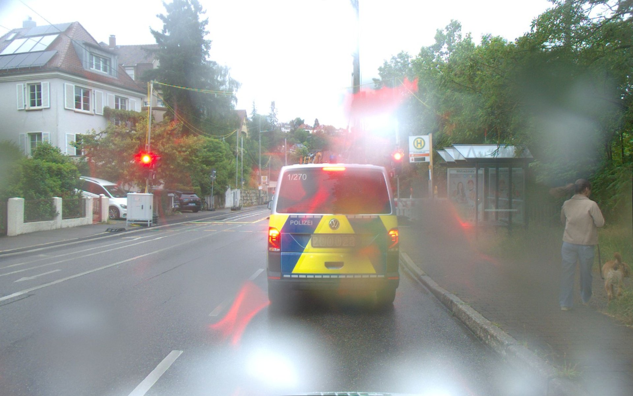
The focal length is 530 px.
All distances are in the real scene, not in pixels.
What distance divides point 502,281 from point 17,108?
115 feet

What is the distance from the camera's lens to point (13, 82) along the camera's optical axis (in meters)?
34.4

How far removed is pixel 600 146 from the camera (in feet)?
59.9

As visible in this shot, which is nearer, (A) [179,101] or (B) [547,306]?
(B) [547,306]

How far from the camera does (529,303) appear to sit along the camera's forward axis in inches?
274

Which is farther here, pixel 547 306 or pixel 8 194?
pixel 8 194

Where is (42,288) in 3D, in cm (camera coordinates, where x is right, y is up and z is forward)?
(-440, -141, 840)

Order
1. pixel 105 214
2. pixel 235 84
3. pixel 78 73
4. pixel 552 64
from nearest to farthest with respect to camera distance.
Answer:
pixel 552 64 → pixel 105 214 → pixel 78 73 → pixel 235 84

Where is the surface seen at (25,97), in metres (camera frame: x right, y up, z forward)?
(-19.04, 5.99, 34.24)

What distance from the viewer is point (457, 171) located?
1907cm

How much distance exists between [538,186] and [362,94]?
37.2m

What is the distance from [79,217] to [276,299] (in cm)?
1699

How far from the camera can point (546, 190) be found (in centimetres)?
2201

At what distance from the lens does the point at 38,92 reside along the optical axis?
3432 cm

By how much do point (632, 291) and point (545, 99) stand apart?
366 inches

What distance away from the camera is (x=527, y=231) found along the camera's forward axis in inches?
518

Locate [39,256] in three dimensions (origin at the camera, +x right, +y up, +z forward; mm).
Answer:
(-6806, -1414, 12849)

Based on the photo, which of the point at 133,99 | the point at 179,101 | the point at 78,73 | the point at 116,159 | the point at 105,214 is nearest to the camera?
the point at 105,214

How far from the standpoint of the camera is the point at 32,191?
1864cm

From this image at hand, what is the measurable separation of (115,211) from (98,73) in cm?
1485

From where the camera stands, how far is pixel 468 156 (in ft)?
52.0

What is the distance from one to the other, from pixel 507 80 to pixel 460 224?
6.77m

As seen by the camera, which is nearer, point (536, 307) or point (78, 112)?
point (536, 307)
